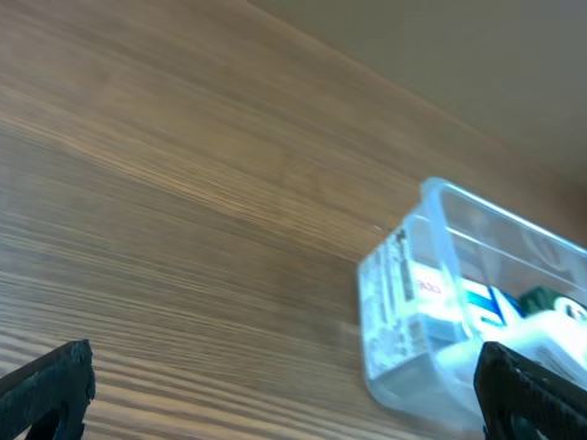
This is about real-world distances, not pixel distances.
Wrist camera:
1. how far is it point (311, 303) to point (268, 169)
12.8 cm
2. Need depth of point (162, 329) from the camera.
21.9 cm
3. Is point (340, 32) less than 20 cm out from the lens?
nope
